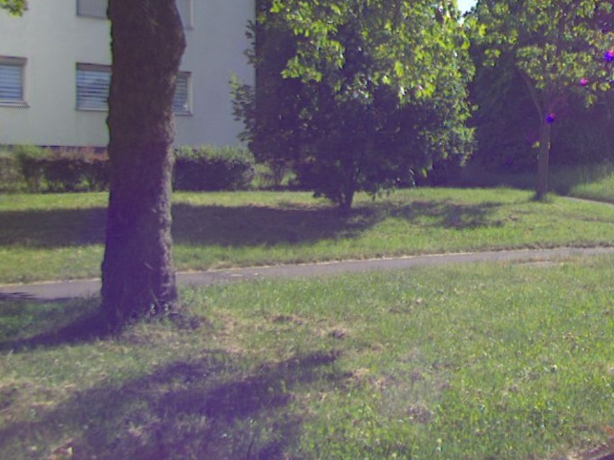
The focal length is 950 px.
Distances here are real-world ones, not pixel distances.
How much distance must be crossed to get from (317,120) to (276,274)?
8.24m

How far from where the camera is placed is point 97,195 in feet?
68.9

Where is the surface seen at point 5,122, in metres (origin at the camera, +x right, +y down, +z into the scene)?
(-8.42, -3.01, 29.00)

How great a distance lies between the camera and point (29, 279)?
1302cm

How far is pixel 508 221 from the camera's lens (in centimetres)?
2089

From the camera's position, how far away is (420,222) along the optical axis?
20.1 m

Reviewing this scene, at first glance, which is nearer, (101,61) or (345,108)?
(345,108)

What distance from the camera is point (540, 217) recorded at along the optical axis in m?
21.7

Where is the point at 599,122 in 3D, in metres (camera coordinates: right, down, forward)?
(13.00, -4.57, 40.64)

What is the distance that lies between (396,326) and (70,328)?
2.69 meters

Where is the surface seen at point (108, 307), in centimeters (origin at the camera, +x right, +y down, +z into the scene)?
(-163, 62, 851)

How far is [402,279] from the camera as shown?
11.7 meters

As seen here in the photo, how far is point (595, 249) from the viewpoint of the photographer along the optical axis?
16853 millimetres

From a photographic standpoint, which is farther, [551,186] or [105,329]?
[551,186]

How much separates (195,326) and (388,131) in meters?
12.1

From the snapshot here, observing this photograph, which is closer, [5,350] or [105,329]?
[5,350]

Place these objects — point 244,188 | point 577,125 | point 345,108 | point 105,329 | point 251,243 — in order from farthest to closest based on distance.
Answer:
point 577,125 → point 244,188 → point 345,108 → point 251,243 → point 105,329

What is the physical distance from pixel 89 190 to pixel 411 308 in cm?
1614

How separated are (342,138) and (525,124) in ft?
71.5

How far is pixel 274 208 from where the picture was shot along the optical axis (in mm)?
20746

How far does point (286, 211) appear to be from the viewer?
20.5 m

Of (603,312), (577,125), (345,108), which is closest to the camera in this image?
(603,312)

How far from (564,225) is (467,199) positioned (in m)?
5.09
